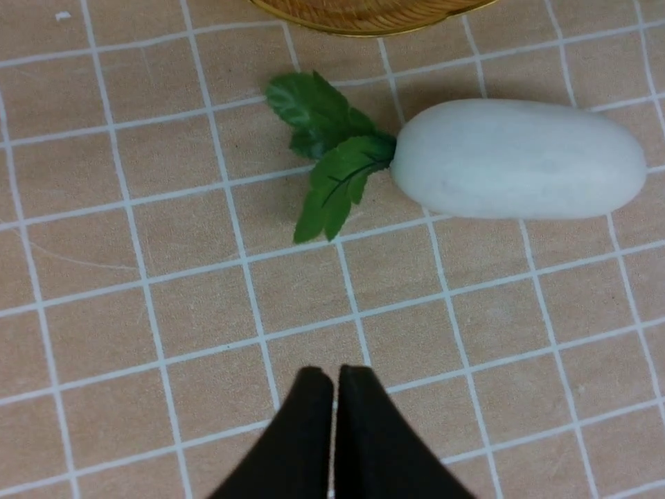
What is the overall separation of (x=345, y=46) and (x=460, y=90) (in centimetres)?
6.6

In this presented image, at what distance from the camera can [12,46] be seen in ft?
1.003

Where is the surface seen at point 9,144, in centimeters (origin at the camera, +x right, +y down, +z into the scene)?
(-15.5, -5.0, 29.9)

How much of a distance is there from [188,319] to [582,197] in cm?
19.4

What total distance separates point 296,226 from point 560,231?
0.145 meters

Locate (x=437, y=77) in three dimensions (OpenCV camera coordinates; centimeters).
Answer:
(5.6, -9.2, 33.7)

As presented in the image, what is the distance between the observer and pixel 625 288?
0.335 m

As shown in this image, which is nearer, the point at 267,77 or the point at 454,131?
the point at 454,131

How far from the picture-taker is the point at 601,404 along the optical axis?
1.062ft

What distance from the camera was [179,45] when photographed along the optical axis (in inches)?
12.51

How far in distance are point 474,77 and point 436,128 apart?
0.071 metres

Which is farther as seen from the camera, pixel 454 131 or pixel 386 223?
pixel 386 223

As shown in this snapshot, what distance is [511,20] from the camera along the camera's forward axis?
13.69 inches

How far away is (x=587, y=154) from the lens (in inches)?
11.41

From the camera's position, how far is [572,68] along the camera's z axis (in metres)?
0.349

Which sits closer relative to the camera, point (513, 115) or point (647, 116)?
point (513, 115)

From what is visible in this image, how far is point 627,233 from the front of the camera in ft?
1.114

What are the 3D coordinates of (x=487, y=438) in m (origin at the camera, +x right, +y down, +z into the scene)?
(0.077, 0.094, 0.312)

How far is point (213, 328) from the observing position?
30.0cm

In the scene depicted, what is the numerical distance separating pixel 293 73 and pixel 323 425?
0.248 metres

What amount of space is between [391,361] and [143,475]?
12.8cm
